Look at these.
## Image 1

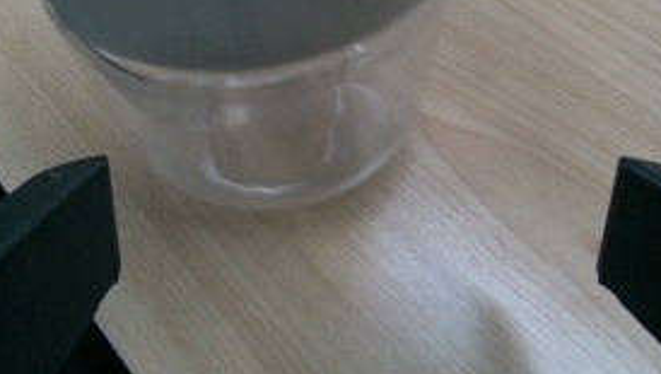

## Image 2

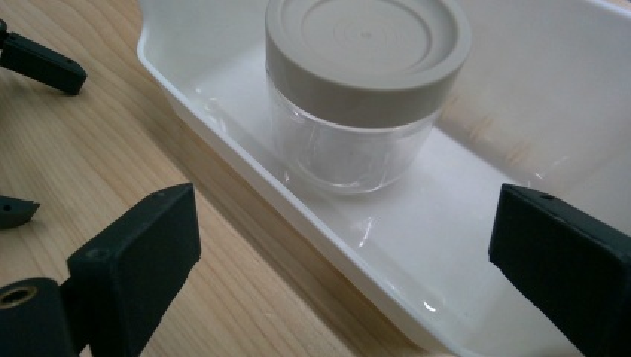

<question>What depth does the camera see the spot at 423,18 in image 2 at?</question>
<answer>Approximately 5.2 inches.</answer>
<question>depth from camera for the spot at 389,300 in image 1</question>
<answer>It's roughly 5.1 inches from the lens.</answer>
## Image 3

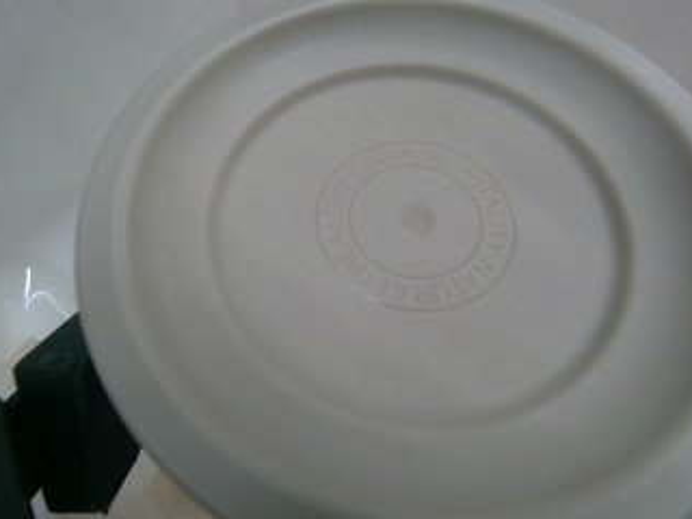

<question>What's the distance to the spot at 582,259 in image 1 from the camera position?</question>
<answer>Close to 5.3 inches.</answer>
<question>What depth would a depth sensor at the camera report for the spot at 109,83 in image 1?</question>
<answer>Its depth is about 6.3 inches.</answer>
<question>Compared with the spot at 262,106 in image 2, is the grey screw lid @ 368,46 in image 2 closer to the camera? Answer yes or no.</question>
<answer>yes</answer>
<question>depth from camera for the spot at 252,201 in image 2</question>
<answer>Estimated at 7.2 inches.</answer>
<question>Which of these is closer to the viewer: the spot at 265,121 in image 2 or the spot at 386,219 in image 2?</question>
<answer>That's the spot at 386,219 in image 2.</answer>
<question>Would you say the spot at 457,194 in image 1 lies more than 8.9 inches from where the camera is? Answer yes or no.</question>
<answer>no</answer>
